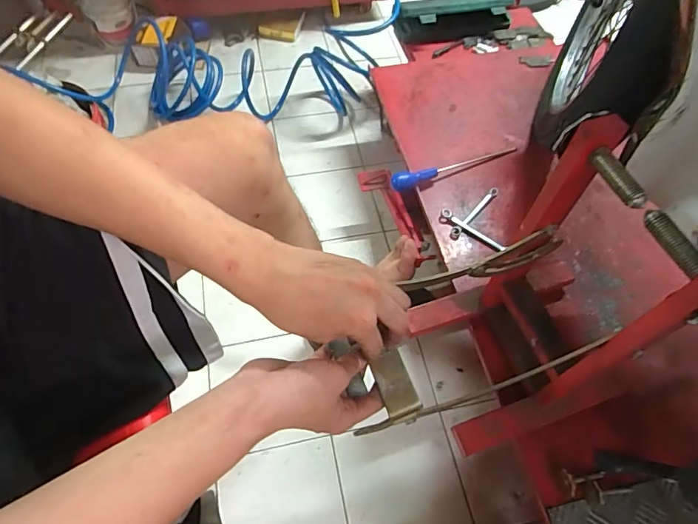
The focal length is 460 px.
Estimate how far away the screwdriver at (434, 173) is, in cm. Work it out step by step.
Edge pixels: (389, 181), (516, 150)
True size across the line of sight ≈ 24.6 cm
Size in the image = √((516 − 389)² + (181 − 150)²) = 131 px
Depth = focal length × true size / size in the image = 460 × 24.6 / 131 = 86.4 cm
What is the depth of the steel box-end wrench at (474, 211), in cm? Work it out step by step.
Edge pixels: (497, 189), (450, 238)
True size across the line of sight ≈ 12.3 cm
Size in the image = √((497 − 450)² + (238 − 189)²) = 68 px
Depth = focal length × true size / size in the image = 460 × 12.3 / 68 = 83.2 cm
